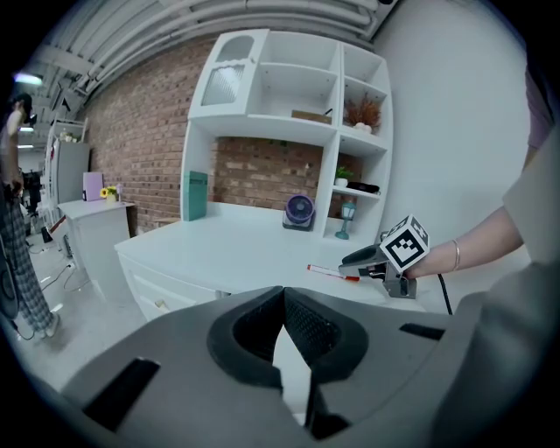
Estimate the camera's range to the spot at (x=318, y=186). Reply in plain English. In this image, the depth of the spot at (x=318, y=186) is roughly 76.3 cm.
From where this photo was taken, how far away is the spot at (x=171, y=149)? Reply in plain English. The spot at (x=171, y=149) sits 75.7 cm from the camera.
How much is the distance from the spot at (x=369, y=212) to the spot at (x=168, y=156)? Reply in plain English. The direct distance between the spot at (x=369, y=212) and the spot at (x=168, y=156) works out to 142.8 cm.
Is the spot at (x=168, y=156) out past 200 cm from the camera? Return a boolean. false
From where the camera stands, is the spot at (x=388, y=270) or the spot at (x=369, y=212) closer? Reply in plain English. In this photo, of the spot at (x=388, y=270) and the spot at (x=369, y=212), the one closer to the camera is the spot at (x=388, y=270).
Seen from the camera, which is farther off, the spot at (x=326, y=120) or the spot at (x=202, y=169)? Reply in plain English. Checking the spot at (x=326, y=120) against the spot at (x=202, y=169), the farther from the camera turns out to be the spot at (x=202, y=169).
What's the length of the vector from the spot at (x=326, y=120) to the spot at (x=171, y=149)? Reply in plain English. From the spot at (x=326, y=120) to the spot at (x=171, y=149) it is 109.0 cm.
